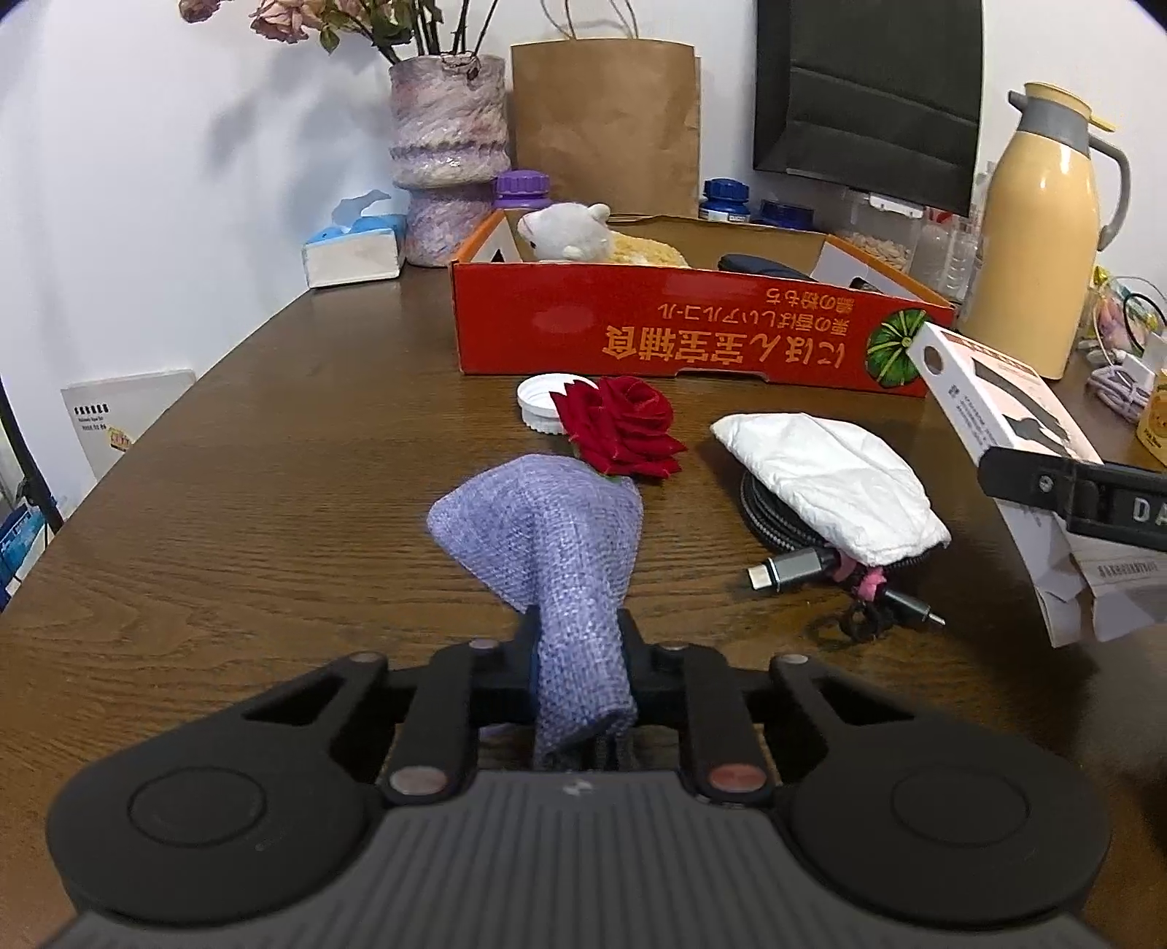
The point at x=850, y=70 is 10.1 inches above the table.
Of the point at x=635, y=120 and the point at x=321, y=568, the point at x=321, y=568 is lower.
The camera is 5.5 inches above the table.
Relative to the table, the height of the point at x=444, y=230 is 1.7 inches.
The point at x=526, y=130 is 5.8 inches above the table.
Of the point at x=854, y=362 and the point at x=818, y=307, the point at x=818, y=307 is higher.
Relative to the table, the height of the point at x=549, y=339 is 1.0 inches.
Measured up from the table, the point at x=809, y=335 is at 1.4 inches.
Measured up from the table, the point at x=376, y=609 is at 0.0 inches.
